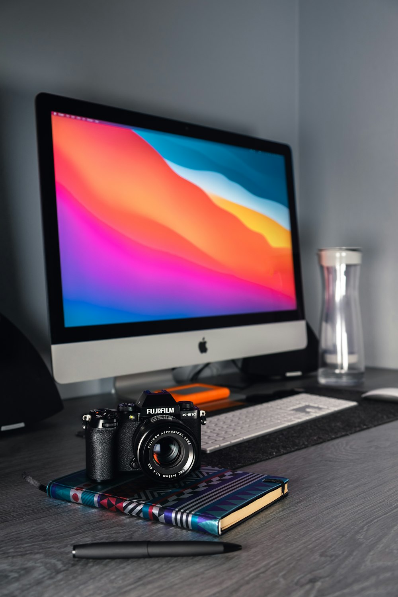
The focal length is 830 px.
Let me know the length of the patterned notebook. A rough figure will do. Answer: approx. 24 centimetres
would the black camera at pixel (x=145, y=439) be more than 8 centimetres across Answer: yes
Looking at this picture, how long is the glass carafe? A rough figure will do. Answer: approx. 25 centimetres
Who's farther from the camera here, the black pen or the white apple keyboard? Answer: the white apple keyboard
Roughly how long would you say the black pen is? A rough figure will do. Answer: approx. 15 centimetres
